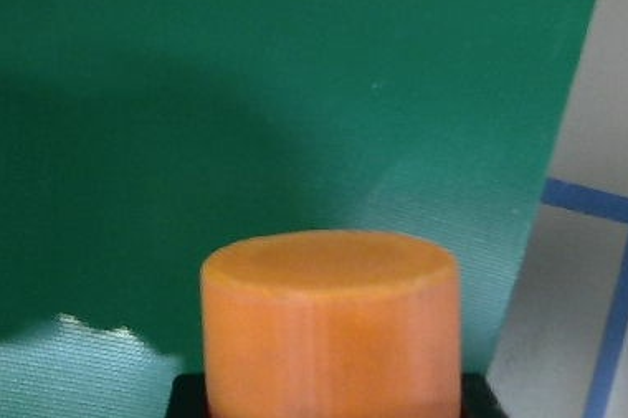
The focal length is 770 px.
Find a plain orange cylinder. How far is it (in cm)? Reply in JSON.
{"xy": [334, 326], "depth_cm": 11.4}
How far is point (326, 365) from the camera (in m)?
0.114
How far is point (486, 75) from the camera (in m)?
0.190
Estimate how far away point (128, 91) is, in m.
0.174
